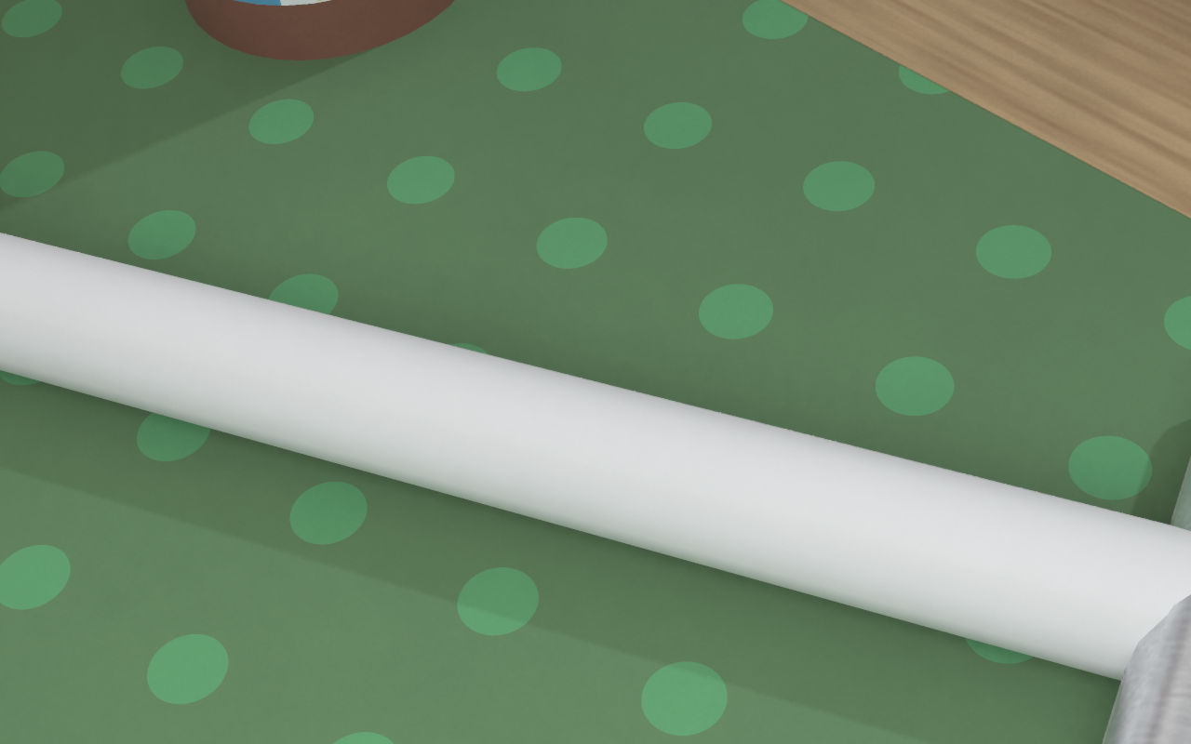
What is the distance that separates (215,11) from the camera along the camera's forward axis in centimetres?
44.7

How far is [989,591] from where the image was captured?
1.034 feet

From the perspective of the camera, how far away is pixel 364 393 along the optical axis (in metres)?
0.35

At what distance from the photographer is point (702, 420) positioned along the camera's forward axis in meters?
0.34

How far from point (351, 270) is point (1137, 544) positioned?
16.4cm

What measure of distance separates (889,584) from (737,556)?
0.082ft

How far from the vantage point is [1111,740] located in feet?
0.97

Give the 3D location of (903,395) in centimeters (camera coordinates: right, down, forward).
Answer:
(5.4, 0.4, 36.8)

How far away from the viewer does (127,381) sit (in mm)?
370

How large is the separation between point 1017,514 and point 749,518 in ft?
0.14

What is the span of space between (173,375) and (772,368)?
4.15 inches

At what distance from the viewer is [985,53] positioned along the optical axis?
423 mm

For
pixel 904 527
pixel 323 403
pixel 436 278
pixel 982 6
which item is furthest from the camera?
pixel 982 6

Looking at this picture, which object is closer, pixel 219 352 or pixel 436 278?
pixel 219 352

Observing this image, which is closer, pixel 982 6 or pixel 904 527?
pixel 904 527

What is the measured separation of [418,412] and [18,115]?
0.489 ft

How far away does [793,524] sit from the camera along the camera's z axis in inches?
12.81

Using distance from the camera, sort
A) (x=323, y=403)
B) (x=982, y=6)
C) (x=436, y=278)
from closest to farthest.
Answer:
(x=323, y=403), (x=436, y=278), (x=982, y=6)

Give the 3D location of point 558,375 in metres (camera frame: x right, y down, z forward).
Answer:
(-0.006, 0.001, 0.349)

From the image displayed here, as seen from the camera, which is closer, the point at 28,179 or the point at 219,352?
the point at 219,352

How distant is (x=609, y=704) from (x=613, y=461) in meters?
0.04

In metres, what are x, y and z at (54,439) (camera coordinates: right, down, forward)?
(-0.099, 0.012, 0.385)

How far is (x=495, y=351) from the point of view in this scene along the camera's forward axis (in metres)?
0.39
